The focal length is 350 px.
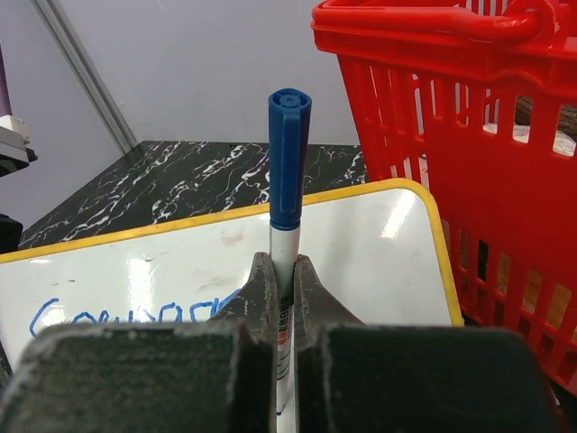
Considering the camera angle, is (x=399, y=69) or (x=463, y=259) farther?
(x=463, y=259)

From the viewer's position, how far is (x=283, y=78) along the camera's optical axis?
54.0 cm

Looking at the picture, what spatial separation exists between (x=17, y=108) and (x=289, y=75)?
466 millimetres

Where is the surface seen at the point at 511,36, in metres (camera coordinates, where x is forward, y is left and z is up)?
(0.124, -0.078, 0.065)

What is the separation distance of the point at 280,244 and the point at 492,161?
12.7 centimetres

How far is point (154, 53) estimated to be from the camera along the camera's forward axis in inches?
23.74

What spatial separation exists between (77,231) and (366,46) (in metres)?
0.528

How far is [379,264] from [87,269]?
172 mm

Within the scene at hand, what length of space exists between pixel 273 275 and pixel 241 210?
86 millimetres

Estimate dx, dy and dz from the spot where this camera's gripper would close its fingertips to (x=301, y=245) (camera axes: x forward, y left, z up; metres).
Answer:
(0.045, -0.007, 0.005)

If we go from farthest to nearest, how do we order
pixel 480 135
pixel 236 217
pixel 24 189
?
pixel 24 189 → pixel 236 217 → pixel 480 135

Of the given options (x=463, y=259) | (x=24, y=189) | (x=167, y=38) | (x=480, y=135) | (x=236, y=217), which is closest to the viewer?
(x=480, y=135)

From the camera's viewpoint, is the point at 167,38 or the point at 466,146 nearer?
the point at 466,146

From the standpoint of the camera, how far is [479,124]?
17.2 cm

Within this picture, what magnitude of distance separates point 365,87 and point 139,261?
7.05 inches

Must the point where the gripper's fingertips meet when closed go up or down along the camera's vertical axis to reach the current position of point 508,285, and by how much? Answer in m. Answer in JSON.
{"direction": "down", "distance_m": 0.022}

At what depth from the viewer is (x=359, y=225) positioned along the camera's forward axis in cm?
19.1

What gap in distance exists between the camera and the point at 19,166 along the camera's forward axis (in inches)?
9.38

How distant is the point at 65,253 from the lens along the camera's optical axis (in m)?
0.216

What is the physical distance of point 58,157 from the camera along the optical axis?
655mm

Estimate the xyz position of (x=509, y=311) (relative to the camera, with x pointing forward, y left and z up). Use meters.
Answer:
(0.236, -0.147, -0.062)

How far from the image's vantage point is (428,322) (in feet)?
0.591

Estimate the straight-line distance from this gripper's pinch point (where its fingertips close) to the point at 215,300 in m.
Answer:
0.069

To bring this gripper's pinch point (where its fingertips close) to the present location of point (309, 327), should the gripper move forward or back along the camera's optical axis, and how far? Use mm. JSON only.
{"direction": "back", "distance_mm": 72}

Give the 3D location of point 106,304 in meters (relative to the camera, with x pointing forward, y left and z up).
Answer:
(0.209, 0.110, -0.050)

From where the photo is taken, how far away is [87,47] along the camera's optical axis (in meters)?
0.652

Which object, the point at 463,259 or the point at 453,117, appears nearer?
the point at 453,117
